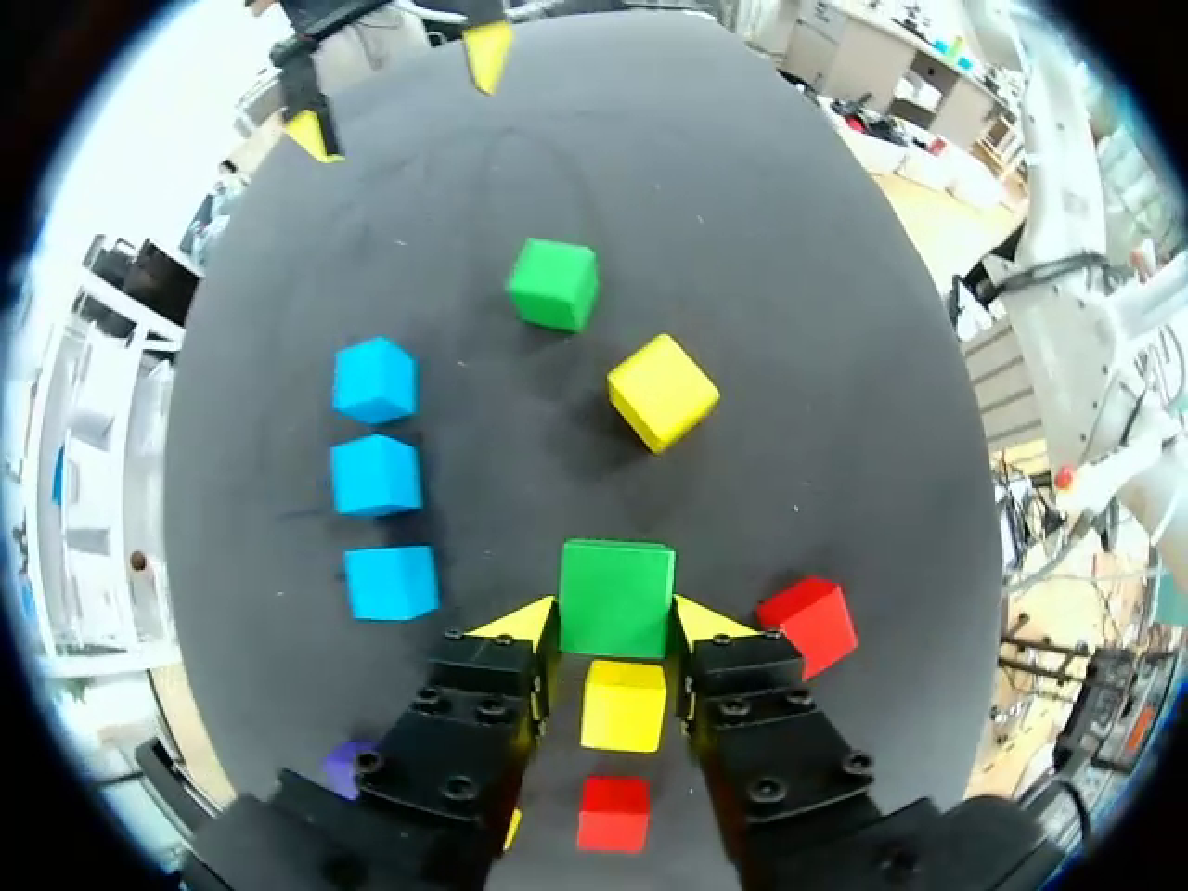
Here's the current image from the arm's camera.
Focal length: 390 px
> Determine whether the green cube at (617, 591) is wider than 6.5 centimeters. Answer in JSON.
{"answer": false}
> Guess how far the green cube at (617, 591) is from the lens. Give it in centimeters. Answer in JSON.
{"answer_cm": 10.2}
